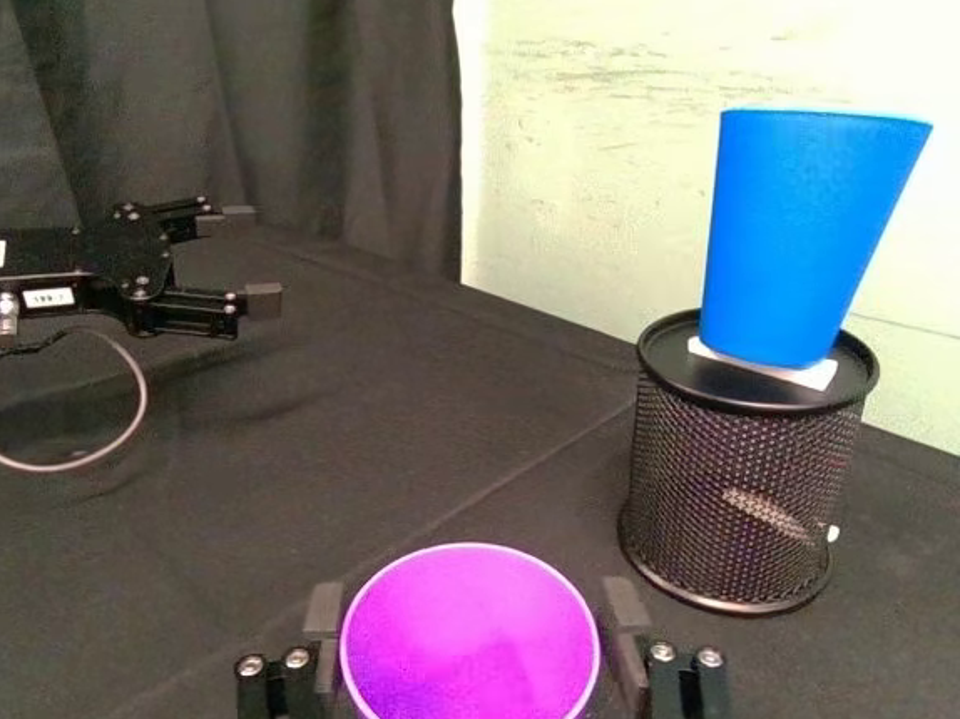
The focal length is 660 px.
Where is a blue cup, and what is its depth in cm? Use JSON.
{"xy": [810, 183], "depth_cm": 20.0}
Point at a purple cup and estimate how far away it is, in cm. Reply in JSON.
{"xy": [467, 642], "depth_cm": 17.0}
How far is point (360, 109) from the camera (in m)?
0.852
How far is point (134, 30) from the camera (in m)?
0.683
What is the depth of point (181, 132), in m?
0.750
